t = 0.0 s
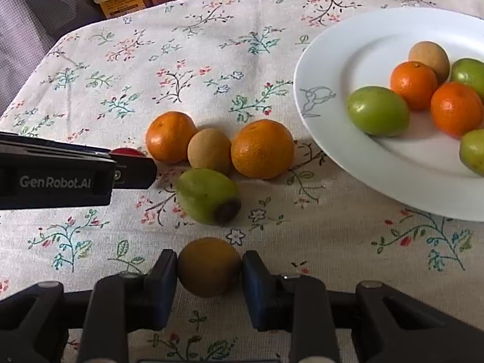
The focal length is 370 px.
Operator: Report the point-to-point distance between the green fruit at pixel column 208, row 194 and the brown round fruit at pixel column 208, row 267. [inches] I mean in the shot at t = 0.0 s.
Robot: Just about 2.1 in.
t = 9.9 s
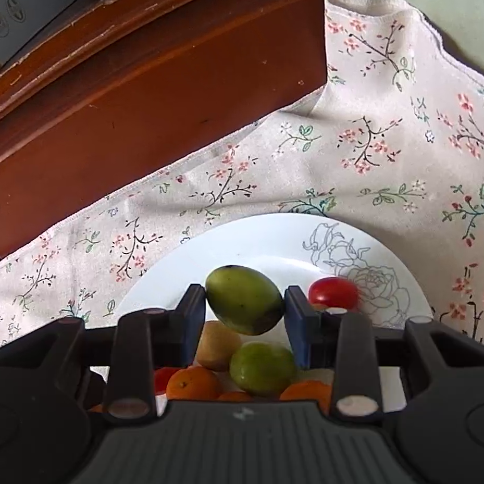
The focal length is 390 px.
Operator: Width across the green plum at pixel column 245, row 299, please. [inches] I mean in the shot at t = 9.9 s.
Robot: Something like 1.2 in.
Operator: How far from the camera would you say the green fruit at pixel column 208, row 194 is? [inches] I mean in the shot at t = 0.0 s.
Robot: It's about 7.1 in away.
